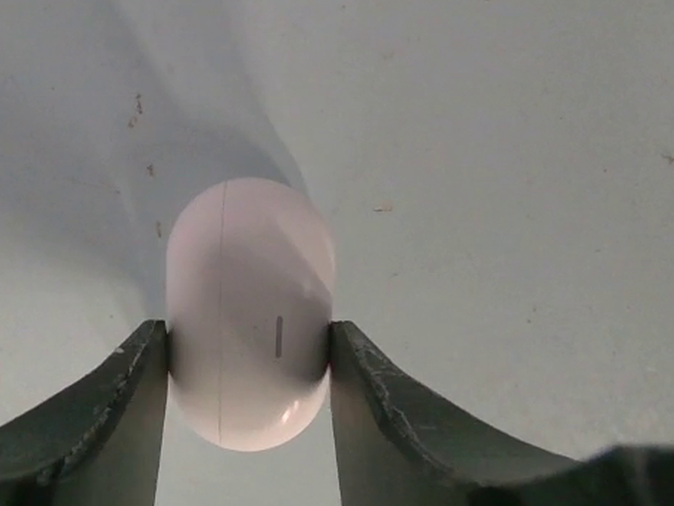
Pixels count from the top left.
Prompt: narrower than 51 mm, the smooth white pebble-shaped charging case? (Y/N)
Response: Y

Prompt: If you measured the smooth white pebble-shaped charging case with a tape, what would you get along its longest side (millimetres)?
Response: 64 mm

